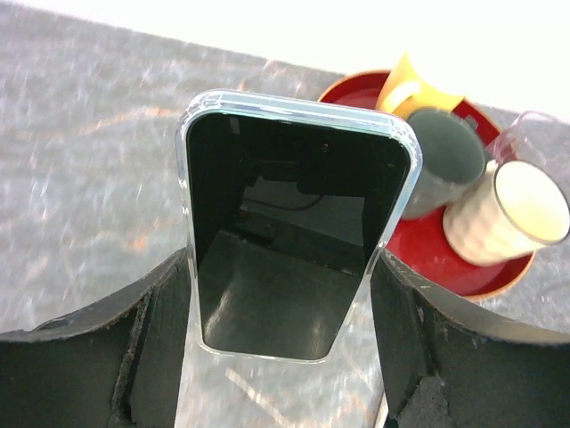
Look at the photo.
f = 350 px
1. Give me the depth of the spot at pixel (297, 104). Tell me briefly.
The depth is 100 millimetres.
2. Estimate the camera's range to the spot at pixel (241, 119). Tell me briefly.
Maybe 99 millimetres.
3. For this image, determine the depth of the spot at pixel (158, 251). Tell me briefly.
It's 309 millimetres away.
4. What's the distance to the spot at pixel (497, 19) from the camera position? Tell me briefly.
Maybe 438 millimetres.
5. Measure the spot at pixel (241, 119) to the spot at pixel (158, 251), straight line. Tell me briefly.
Estimated: 242 millimetres.
